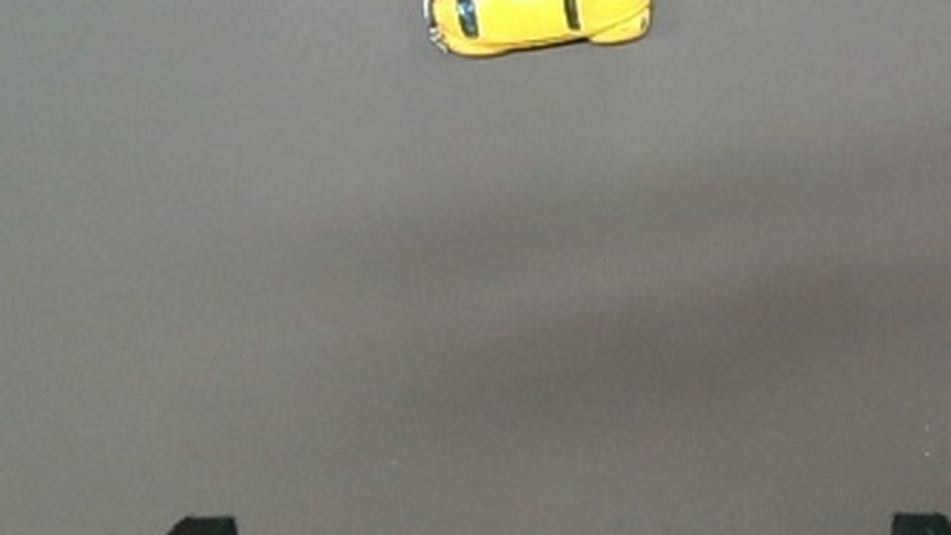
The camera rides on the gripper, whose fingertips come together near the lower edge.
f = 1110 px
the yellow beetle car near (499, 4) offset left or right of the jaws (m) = left 0.06
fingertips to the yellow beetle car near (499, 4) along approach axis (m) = 0.37
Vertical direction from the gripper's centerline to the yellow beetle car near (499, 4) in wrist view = up
